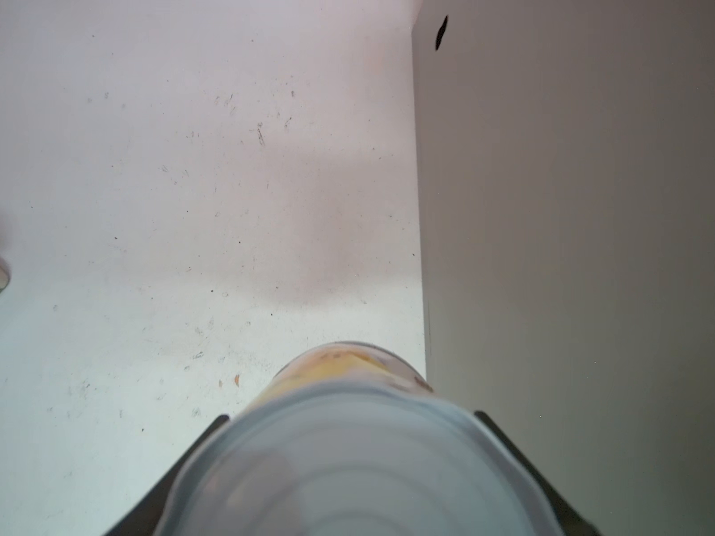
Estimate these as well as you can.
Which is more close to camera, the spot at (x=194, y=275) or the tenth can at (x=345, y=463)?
the tenth can at (x=345, y=463)

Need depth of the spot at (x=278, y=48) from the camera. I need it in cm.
29.0 cm

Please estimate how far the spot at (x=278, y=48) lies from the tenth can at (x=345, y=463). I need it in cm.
33.9 cm

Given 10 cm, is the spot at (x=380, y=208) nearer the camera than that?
no

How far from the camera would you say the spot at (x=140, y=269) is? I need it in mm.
235 mm

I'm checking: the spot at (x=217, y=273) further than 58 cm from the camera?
no

